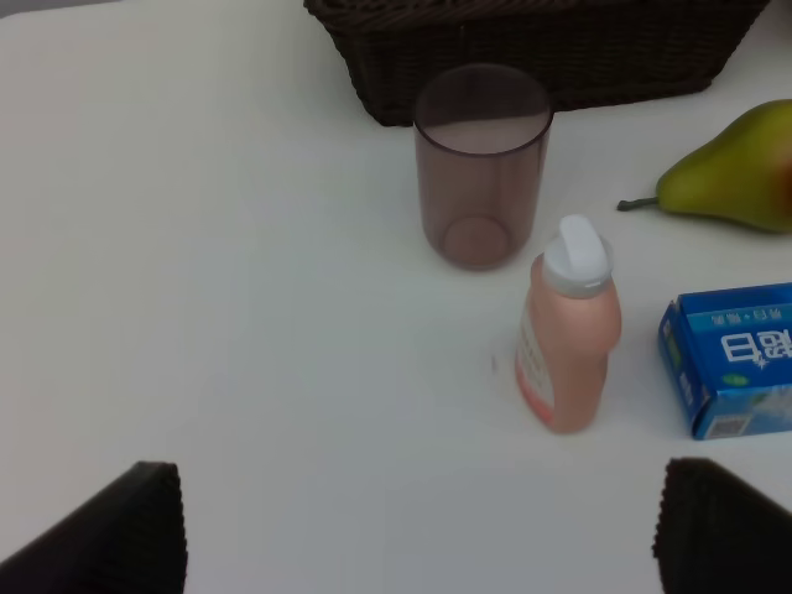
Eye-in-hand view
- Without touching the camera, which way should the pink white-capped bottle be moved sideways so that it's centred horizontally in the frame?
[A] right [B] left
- [B]
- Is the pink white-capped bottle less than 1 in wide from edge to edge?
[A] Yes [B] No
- [B]
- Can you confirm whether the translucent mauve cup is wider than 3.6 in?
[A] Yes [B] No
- [B]
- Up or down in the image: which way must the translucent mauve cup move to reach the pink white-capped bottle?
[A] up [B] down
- [B]
